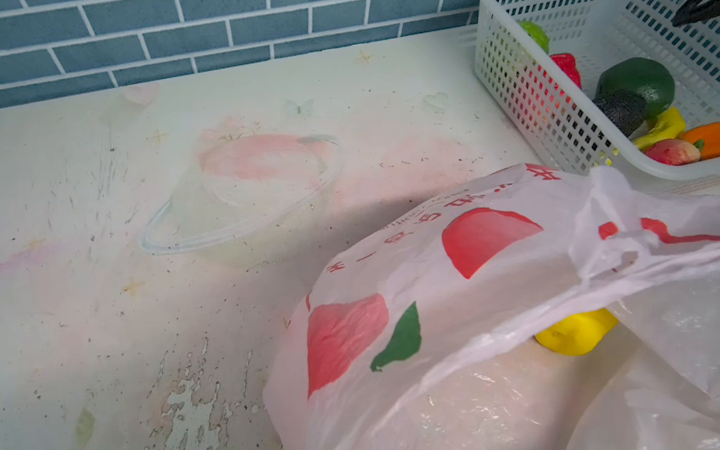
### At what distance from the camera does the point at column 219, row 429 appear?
288 mm.

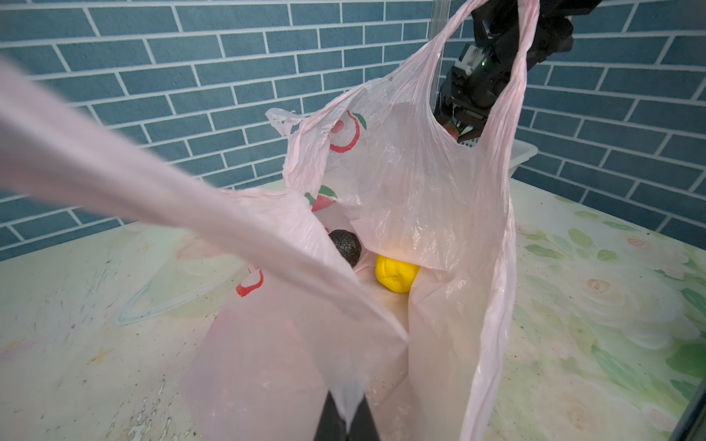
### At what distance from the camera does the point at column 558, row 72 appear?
527 mm.

